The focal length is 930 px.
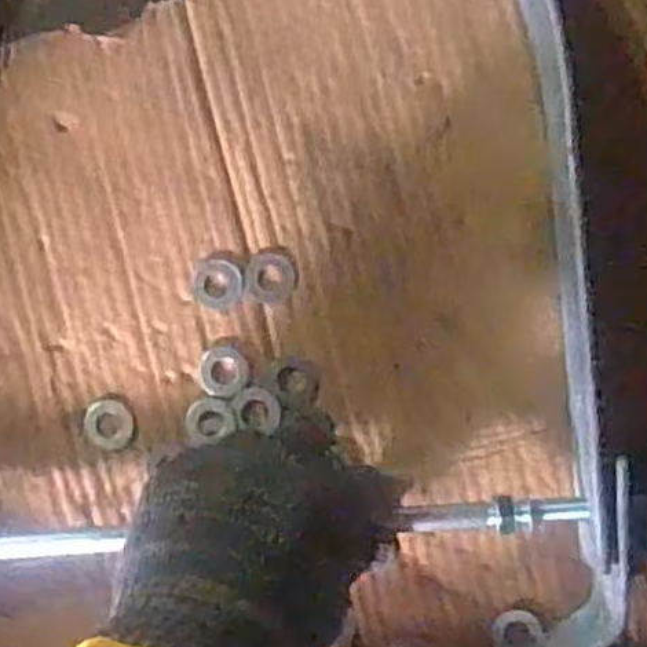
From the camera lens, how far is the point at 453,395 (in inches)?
18.32

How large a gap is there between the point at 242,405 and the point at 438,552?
12.3 cm

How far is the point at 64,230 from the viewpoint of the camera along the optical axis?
0.47 meters

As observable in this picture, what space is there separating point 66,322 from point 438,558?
0.729ft

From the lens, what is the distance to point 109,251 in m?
0.47

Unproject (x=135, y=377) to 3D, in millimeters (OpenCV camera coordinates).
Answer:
(-95, 27, 467)

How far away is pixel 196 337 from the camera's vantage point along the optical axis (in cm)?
46.9

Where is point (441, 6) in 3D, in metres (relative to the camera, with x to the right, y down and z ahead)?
(0.058, -0.158, 0.477)

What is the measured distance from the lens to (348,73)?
477 mm

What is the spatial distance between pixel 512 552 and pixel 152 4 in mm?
330

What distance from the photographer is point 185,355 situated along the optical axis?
0.47m

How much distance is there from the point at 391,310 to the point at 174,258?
0.369 ft

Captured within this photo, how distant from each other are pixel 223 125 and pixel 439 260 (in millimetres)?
128

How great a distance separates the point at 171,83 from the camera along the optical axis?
0.48m

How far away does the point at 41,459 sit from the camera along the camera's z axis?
18.34 inches

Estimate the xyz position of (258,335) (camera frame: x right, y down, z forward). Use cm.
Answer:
(-3.3, 0.6, 46.9)

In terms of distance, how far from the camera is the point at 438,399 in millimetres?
465

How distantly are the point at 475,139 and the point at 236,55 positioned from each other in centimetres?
12.7
